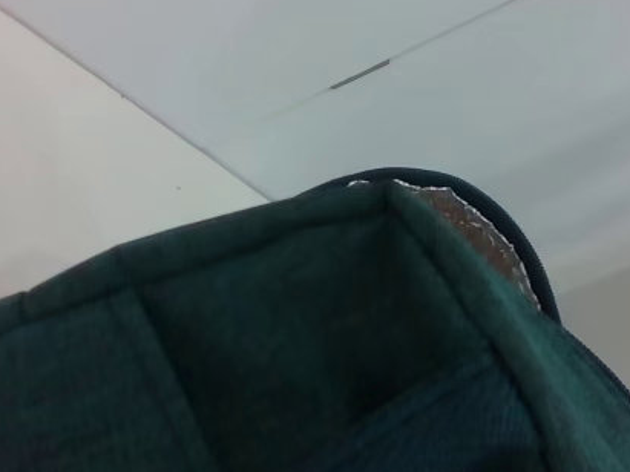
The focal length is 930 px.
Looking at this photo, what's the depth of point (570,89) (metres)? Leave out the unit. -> 0.742
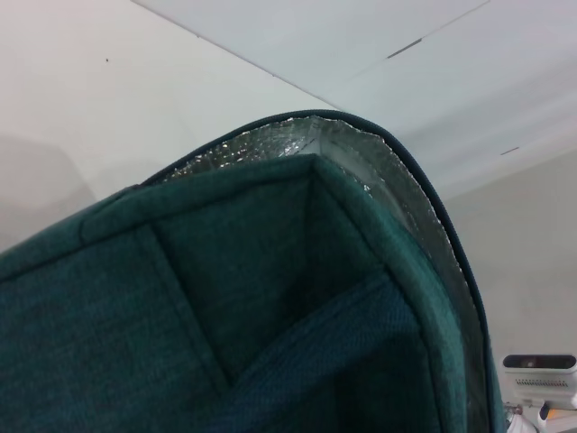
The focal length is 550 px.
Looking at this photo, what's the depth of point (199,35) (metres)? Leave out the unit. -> 0.509
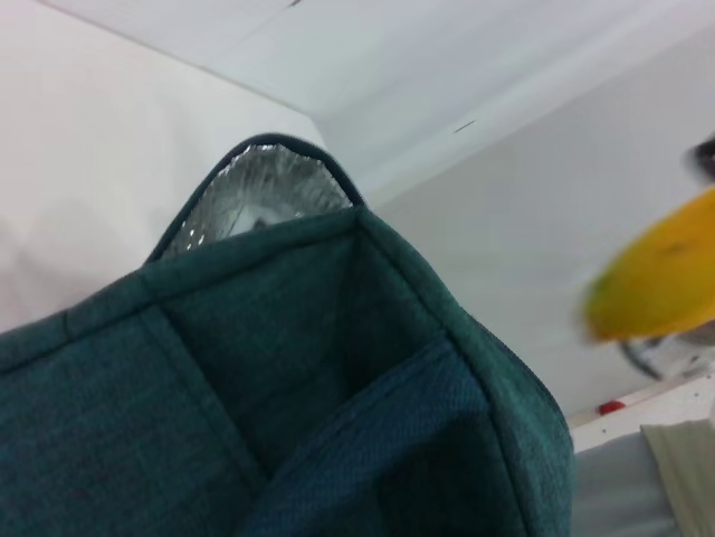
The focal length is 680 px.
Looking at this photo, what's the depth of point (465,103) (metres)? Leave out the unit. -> 1.118
